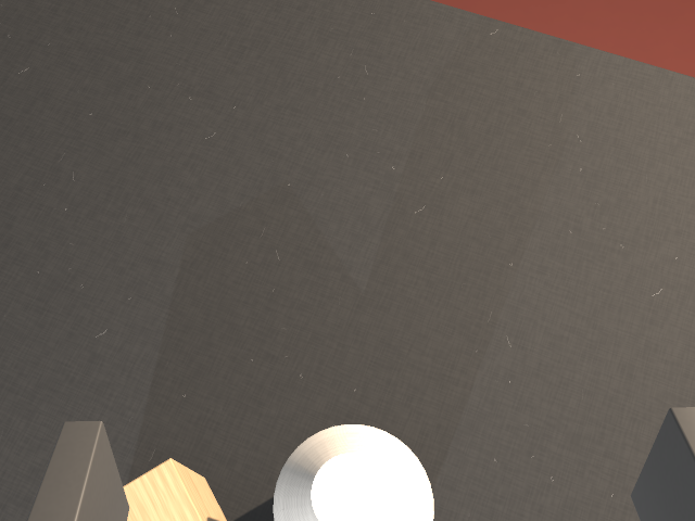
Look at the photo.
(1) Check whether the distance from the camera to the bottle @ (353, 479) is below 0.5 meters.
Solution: yes
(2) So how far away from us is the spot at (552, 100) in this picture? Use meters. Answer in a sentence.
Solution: Relative to the camera, the spot at (552, 100) sits at a depth of 0.521 meters.
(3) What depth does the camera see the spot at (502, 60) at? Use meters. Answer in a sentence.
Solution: Measured from the camera, the spot at (502, 60) is 0.535 meters away.
